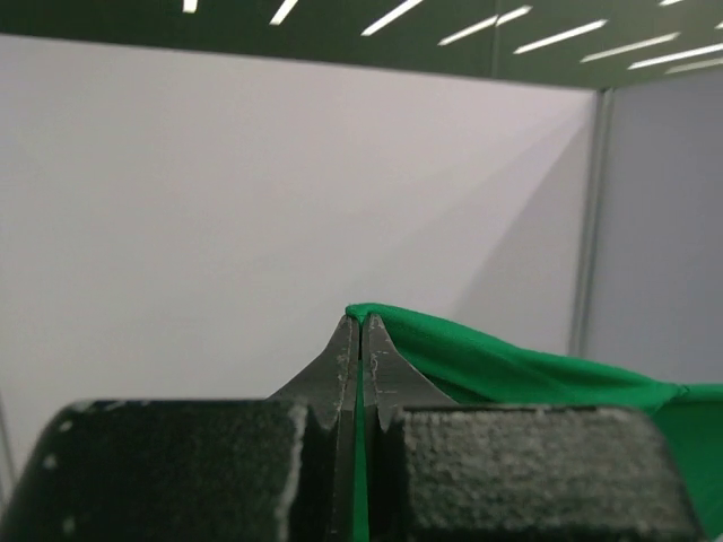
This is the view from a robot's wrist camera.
the depth at the surface at <599, 270>?
A. 1543 millimeters
B. 1058 millimeters

B

how far away is the surface at <697, 202> from the camera in this shot
A. 543 millimeters
B. 2035 millimeters
C. 844 millimeters
D. 1310 millimeters

C

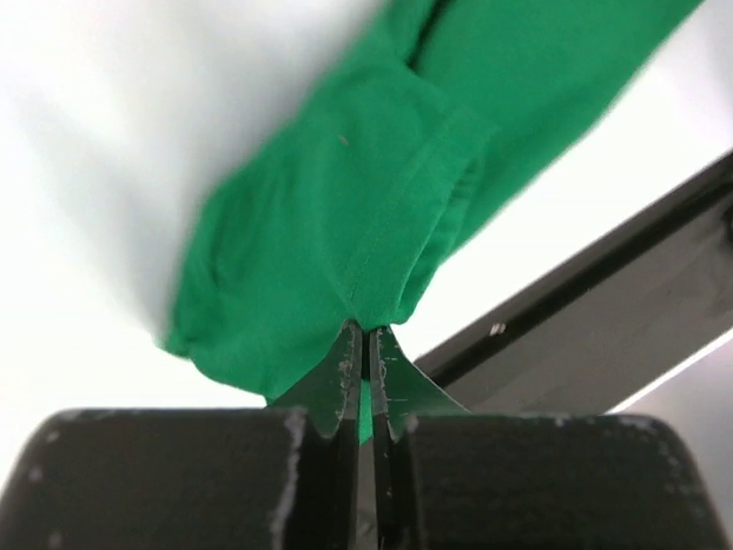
the depth at the surface at <211, 278>?
A. 158 millimeters
B. 307 millimeters

B

how far away is the surface at <549, 238> from the camera in this shot
A. 172 millimeters
B. 366 millimeters
C. 251 millimeters

B

